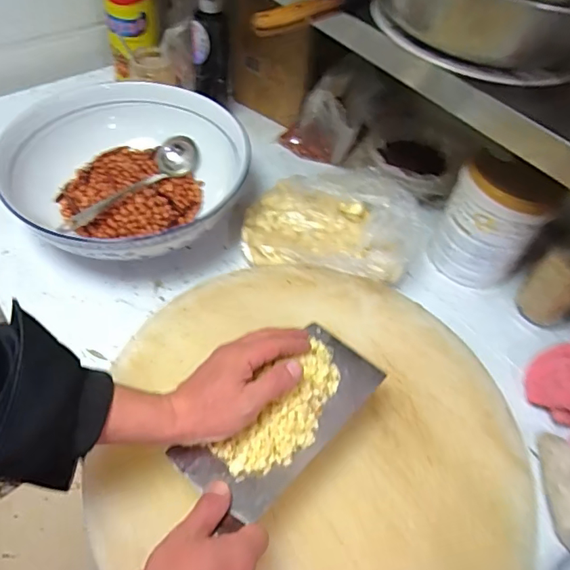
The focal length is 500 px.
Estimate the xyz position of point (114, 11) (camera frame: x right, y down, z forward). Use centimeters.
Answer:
(-31.7, -50.7, 87.7)

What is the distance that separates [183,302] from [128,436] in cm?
24.4

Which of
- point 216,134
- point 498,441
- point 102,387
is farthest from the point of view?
point 216,134

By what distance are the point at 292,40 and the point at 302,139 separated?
0.563ft

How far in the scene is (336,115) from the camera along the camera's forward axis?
804 mm

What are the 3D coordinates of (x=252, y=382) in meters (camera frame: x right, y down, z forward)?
(-0.028, 0.084, 0.435)

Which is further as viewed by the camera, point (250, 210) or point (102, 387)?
point (250, 210)

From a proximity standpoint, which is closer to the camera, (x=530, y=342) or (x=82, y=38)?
(x=530, y=342)

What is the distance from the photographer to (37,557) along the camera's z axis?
123.2 cm

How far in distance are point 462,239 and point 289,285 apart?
0.262 meters

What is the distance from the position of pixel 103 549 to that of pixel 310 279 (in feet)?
1.261

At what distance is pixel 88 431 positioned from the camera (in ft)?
1.285

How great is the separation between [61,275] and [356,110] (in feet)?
1.958

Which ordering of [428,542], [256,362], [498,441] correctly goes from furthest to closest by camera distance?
[498,441] → [428,542] → [256,362]

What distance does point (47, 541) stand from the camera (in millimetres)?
1253

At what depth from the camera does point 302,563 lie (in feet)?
1.545

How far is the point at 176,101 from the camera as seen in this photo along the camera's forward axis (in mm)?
814

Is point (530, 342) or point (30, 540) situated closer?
point (530, 342)

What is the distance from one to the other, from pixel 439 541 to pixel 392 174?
0.532 meters

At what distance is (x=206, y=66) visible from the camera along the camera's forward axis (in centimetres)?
86.4

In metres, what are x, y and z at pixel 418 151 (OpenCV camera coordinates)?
(0.242, -0.245, 0.908)

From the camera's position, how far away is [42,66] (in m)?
0.997

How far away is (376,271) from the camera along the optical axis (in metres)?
0.664
